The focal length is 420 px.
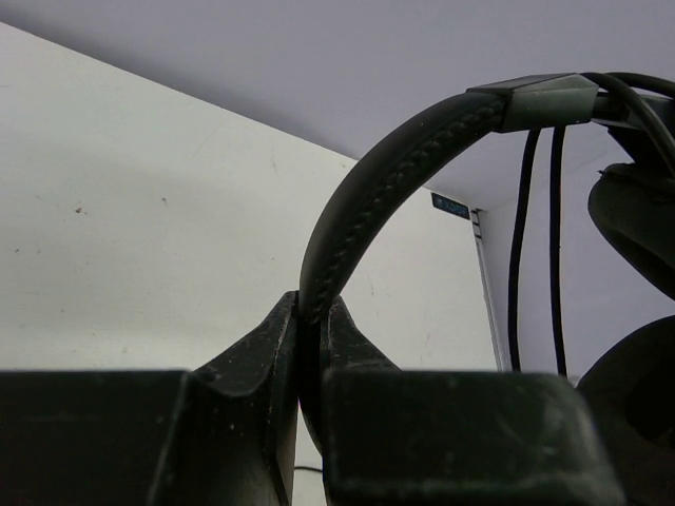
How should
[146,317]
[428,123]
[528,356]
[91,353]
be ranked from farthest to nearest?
[528,356]
[146,317]
[91,353]
[428,123]

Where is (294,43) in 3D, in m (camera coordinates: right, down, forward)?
(-0.042, -0.260, 0.501)

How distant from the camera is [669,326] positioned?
5.87 inches

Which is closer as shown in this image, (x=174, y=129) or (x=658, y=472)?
(x=658, y=472)

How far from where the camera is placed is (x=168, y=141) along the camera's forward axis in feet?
1.712

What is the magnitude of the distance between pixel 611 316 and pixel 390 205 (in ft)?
2.359

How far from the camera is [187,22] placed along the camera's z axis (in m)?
0.472

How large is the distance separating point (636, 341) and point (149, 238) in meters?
0.452

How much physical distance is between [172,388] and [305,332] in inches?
3.05

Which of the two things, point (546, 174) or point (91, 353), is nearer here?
point (91, 353)

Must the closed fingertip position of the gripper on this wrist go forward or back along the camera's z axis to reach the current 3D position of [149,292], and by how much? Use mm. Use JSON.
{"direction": "forward", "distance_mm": 300}

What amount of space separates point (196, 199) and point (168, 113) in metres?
0.125

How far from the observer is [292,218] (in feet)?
1.943

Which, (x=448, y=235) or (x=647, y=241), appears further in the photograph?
(x=448, y=235)

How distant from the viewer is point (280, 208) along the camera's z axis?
587 millimetres

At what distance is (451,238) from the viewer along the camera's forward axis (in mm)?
790

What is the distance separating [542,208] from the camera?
798 mm

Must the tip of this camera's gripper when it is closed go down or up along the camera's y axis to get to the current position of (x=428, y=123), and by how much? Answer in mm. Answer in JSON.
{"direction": "up", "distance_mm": 51}

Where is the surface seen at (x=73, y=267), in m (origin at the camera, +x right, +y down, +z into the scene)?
(-0.260, 0.010, 0.416)

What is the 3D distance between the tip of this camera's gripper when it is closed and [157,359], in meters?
0.344

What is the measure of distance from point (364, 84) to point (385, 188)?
51.0 centimetres

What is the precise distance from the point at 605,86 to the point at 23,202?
1.592 feet

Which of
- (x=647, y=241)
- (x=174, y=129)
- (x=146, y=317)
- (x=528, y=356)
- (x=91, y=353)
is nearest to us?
(x=647, y=241)

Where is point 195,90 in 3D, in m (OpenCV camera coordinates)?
(-0.185, -0.230, 0.568)

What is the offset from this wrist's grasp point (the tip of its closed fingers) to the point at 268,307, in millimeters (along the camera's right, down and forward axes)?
(-72, 47, 374)

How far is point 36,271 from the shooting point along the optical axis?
0.398 meters

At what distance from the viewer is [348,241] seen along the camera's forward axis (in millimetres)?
109
